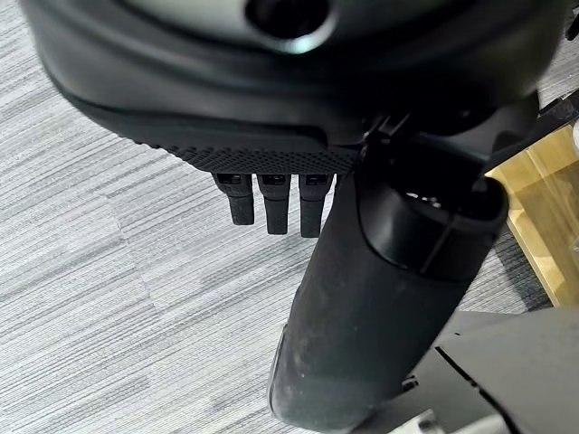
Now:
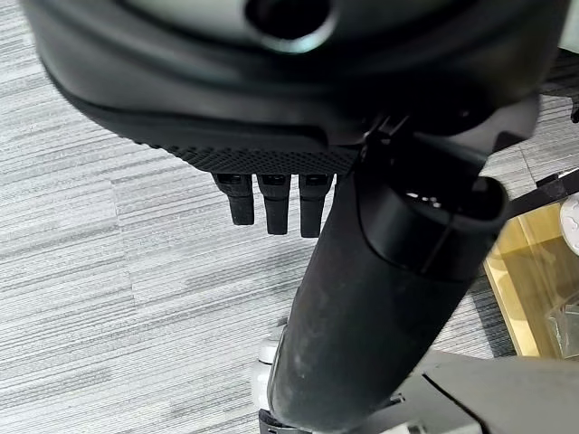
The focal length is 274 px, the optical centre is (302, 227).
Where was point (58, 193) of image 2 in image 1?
[58, 218]
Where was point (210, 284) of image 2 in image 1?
[224, 279]
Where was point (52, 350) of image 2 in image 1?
[87, 369]
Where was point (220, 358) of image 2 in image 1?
[249, 348]
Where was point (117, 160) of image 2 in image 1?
[107, 173]
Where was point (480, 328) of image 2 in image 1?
[503, 273]
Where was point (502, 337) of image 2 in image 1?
[527, 277]
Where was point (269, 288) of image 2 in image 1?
[283, 273]
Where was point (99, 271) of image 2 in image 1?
[115, 286]
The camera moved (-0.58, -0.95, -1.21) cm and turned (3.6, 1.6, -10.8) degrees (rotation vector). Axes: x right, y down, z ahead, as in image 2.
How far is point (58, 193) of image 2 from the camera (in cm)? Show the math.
Match in image 1: (58, 218)
Lens distortion: small
With the camera's turn undone = (58, 218) rotated by (-3.6, -1.6, 10.8) degrees = (50, 188)
Parallax in x = 50 - 58 = -8 px, too small to triangulate
Depth ≈ 55.8 cm
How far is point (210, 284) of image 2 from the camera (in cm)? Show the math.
Match in image 1: (224, 279)
Lens distortion: small
With the camera's turn undone = (224, 279) rotated by (-3.6, -1.6, 10.8) degrees = (204, 281)
Parallax in x = 204 - 210 = -6 px, too small to triangulate
Depth ≈ 54.3 cm
